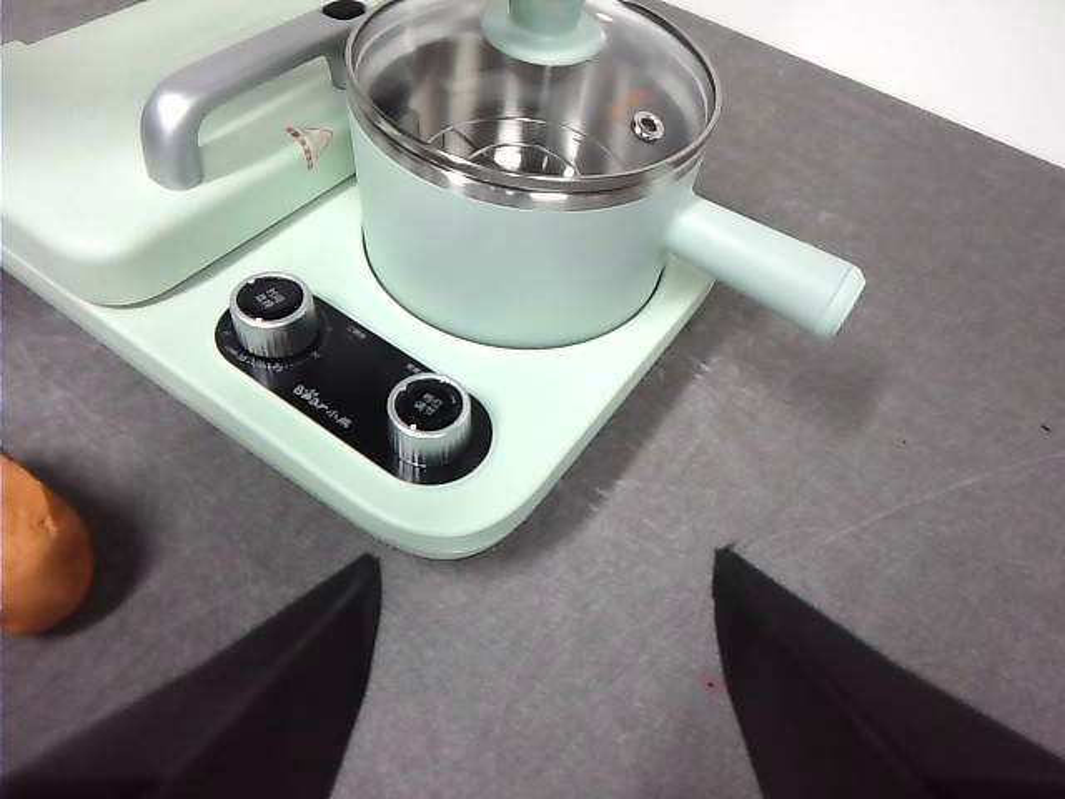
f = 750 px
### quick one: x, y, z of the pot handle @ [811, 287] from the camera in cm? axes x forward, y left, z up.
29.9, -10.5, 4.4

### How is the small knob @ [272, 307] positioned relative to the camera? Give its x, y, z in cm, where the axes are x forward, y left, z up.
31.2, 11.4, 3.7

